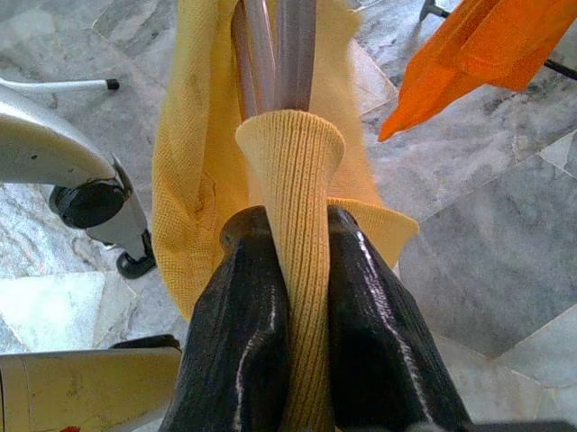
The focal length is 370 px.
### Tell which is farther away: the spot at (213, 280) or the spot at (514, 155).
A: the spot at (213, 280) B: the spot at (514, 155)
B: the spot at (514, 155)

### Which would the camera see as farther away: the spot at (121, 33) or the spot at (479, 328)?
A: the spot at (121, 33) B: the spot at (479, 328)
A: the spot at (121, 33)

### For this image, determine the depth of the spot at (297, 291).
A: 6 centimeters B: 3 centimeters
A: 6 centimeters

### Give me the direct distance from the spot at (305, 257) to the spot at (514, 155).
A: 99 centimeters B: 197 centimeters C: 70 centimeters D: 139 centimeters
A: 99 centimeters

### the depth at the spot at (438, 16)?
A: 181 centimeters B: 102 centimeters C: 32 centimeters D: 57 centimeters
B: 102 centimeters

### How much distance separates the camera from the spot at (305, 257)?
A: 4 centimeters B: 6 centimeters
B: 6 centimeters

